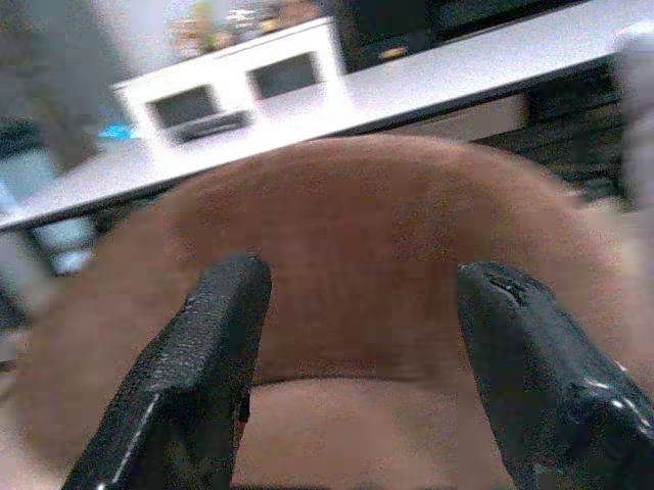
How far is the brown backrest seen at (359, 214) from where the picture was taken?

Approximately 23.7 in.

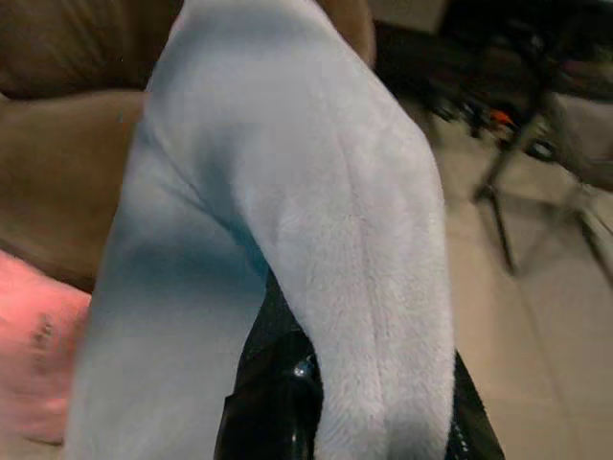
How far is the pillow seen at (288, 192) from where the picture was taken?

Approximately 2.7 in.

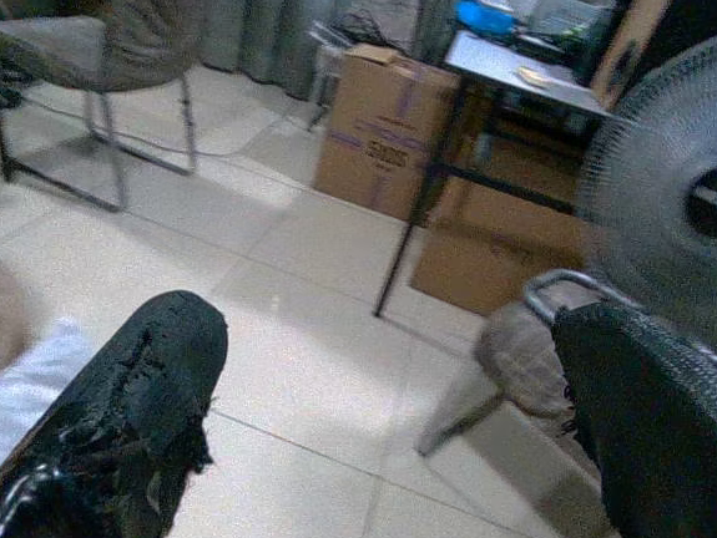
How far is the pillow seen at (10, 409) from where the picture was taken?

Approximately 21.5 in.

